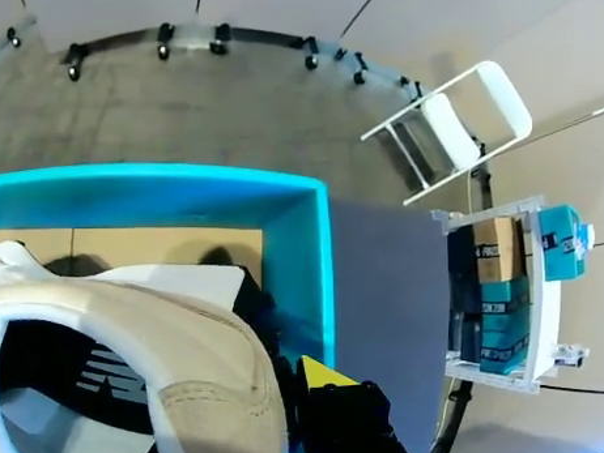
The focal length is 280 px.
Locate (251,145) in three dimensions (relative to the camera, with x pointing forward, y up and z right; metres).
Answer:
(1.186, 0.367, -0.219)

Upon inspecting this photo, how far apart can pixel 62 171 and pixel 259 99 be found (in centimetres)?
129.0

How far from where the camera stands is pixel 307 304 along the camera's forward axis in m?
0.184

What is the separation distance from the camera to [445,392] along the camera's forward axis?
1.394m

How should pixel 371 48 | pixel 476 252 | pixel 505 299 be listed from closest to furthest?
pixel 505 299 < pixel 476 252 < pixel 371 48

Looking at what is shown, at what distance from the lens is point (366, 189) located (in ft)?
4.567

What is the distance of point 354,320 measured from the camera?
32.9cm

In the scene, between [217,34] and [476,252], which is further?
[217,34]

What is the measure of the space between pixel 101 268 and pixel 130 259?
1.34 inches

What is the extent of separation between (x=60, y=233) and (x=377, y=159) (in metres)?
1.478

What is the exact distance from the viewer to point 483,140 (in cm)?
189.1

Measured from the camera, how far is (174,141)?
105.0 centimetres

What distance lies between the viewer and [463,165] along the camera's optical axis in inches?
43.51

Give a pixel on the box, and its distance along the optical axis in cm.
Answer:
[319,264], 17.1 cm

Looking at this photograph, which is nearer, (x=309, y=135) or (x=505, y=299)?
(x=505, y=299)

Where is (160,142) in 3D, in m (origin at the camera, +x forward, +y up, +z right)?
(1.023, 0.372, -0.590)

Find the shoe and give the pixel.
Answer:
(105, 368)

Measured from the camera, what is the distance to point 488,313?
102.0cm

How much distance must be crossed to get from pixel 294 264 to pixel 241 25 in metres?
1.539
